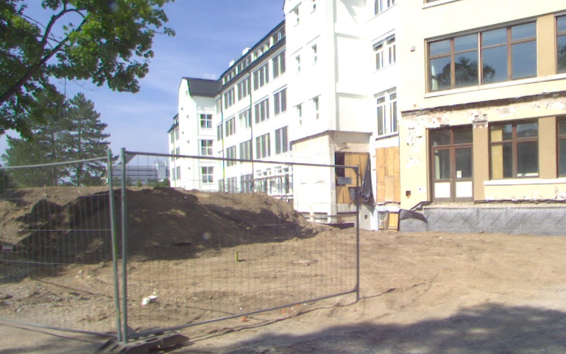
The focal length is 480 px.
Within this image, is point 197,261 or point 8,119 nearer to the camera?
point 197,261

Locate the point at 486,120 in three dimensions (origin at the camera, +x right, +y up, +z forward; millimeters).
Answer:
(9301, 2506, 20986)

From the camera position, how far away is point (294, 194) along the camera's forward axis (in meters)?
41.2

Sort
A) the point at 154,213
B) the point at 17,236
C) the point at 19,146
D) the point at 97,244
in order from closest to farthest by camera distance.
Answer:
the point at 97,244 → the point at 154,213 → the point at 17,236 → the point at 19,146

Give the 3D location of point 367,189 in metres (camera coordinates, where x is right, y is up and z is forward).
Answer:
(6.42, -0.91, 35.57)

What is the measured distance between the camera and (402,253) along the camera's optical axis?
40.2ft

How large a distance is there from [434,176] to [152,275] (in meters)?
16.4

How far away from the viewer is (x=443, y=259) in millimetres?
11008

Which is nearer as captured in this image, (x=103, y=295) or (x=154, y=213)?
(x=103, y=295)

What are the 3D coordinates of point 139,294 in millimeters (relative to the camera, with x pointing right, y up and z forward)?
(-2226, -1793, 7847)

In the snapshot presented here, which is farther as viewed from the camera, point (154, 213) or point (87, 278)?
point (154, 213)

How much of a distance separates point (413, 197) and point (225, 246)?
1127 cm

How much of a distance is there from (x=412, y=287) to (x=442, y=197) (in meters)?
15.6

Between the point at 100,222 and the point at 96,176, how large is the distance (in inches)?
2576

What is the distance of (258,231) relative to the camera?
19034 millimetres

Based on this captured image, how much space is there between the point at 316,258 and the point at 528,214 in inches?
507

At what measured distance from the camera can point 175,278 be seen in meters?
9.45

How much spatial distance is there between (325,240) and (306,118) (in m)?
23.5

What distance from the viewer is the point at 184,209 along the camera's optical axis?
1679 centimetres

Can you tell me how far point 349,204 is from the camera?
116ft

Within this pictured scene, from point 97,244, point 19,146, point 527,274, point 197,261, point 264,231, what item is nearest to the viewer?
point 527,274

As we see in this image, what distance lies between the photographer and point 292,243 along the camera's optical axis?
50.3 feet

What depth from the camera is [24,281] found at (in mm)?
9532
